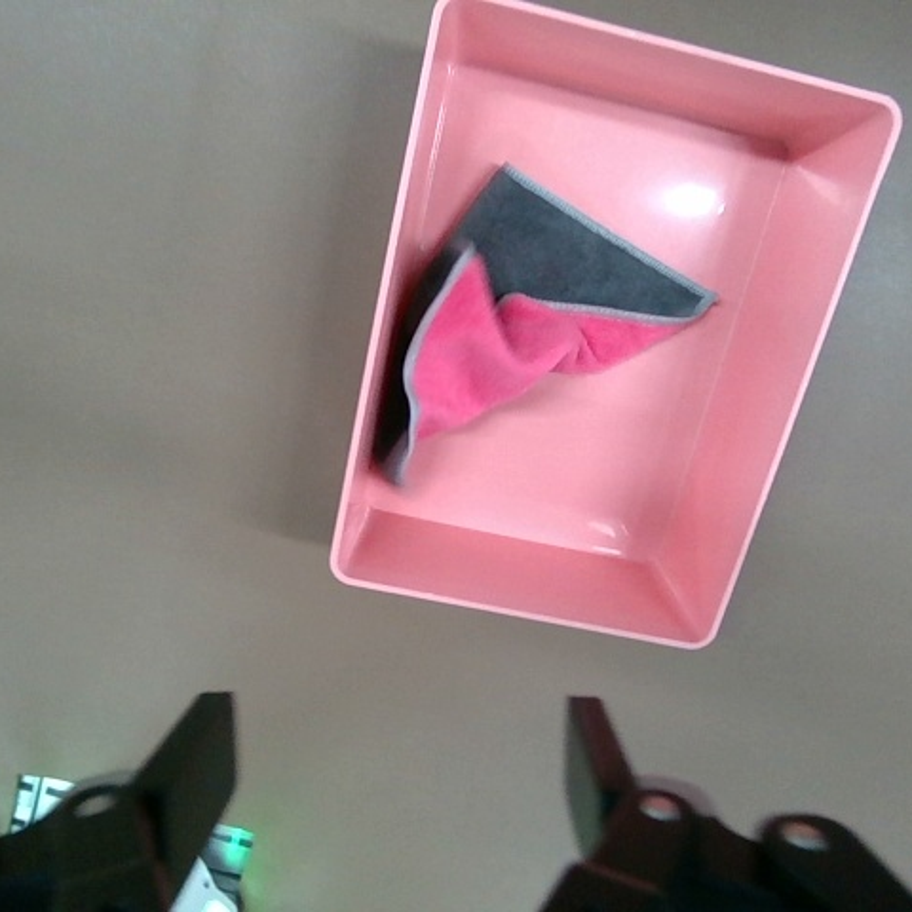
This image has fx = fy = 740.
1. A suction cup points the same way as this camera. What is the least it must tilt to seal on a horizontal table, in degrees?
17
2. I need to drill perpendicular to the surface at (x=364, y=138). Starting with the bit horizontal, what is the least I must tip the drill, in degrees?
90
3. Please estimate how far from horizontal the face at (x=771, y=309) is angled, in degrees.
87
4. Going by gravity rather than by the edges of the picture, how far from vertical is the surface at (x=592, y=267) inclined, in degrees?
87
